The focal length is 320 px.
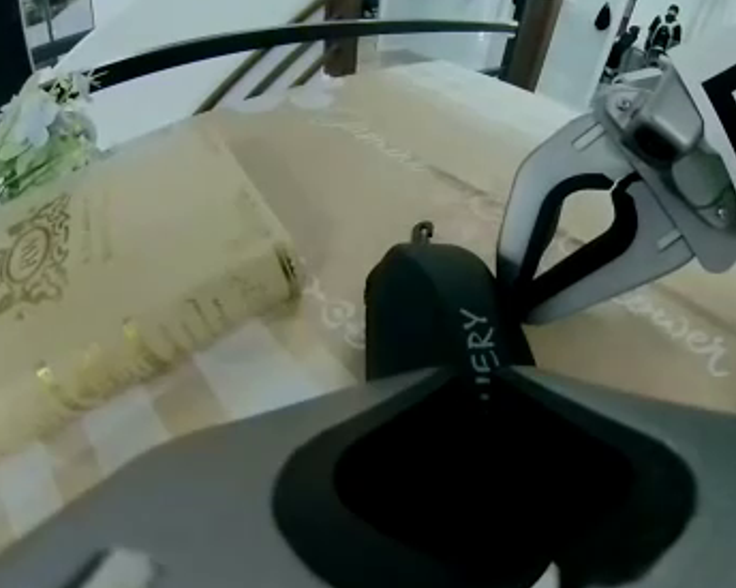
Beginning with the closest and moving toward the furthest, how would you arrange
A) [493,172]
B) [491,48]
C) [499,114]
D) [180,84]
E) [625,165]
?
[625,165], [493,172], [499,114], [180,84], [491,48]

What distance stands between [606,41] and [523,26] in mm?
2109

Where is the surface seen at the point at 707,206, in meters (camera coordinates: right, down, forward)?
(0.131, -0.027, 0.078)

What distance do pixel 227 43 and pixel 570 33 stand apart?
326.4cm

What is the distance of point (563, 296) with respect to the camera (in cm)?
14.2

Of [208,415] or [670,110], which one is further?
[208,415]

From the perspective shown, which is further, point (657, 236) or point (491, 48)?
point (491, 48)

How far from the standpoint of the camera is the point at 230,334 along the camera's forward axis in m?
0.182

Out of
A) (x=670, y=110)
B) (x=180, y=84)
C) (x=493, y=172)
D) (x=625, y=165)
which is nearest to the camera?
(x=670, y=110)

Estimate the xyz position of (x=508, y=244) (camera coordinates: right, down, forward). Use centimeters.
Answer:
(6.9, -2.3, 14.9)

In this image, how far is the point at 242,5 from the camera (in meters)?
1.392

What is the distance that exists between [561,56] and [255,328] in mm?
3508

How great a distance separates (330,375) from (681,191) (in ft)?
0.594

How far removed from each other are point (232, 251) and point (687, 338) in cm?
28.7

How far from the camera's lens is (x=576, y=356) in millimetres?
164

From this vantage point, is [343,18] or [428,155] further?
[343,18]

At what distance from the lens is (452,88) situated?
424mm

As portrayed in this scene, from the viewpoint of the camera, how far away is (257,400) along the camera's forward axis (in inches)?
6.39

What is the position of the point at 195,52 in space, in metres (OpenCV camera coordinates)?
(-0.269, -0.313, 0.373)

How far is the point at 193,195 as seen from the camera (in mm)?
183

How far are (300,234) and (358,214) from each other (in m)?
0.044

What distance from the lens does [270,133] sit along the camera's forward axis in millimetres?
316

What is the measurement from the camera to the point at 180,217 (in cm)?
17.3
